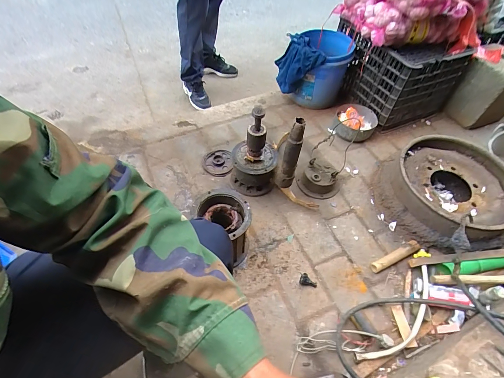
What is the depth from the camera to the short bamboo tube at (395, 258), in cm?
90.7
